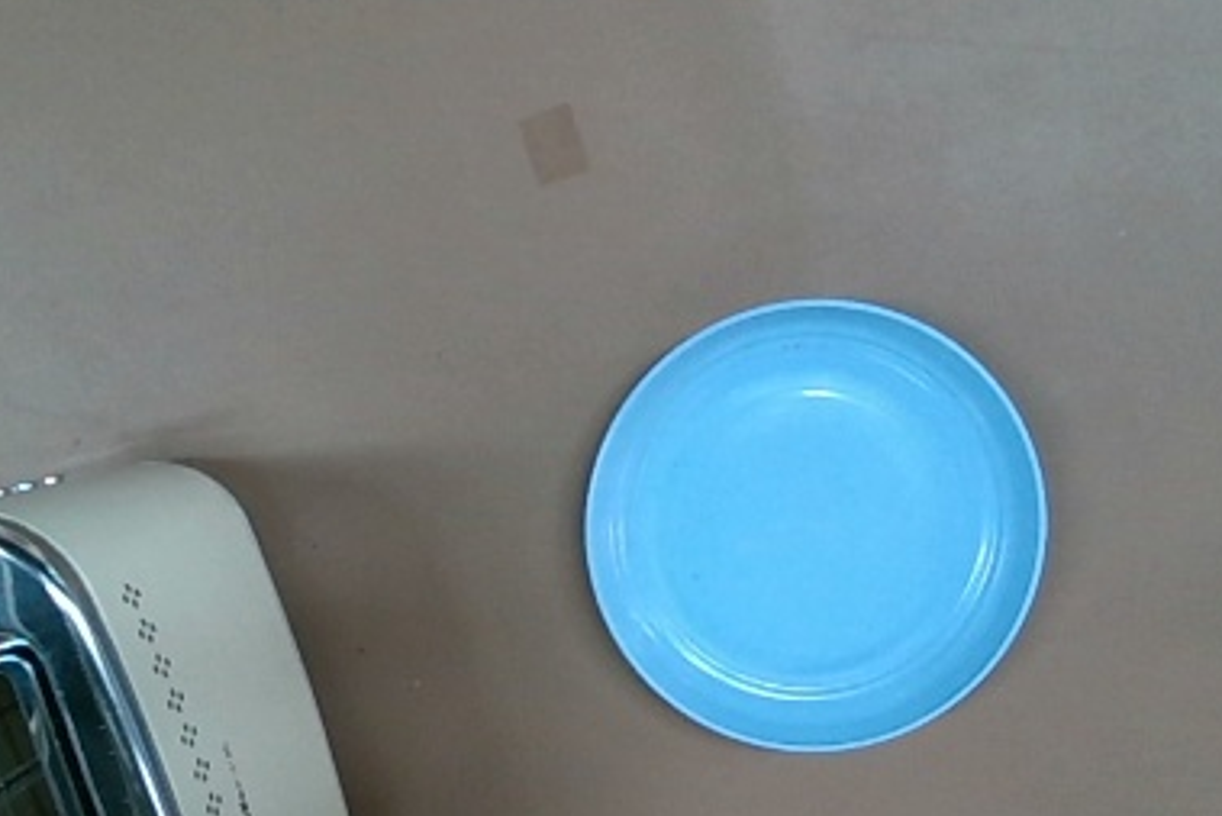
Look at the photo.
**Question:** Where should a robot be, left or right of the blue plate at (817, 520), to pull it away from the side edge of the picture it's nearest?
**Answer:** left

**Question:** To slide the toaster at (230, 714) toward the centre of the photo, which side of it should you push on, left or right?
**Answer:** left

**Question:** If you read the photo like a line of English text, does the blue plate at (817, 520) come after or before the middle?
**Answer:** after

**Question:** With sorted(objs, key=lambda o: o.x), would the toaster at (230, 714) appear before or after a detection at the image's centre column?
**Answer:** before

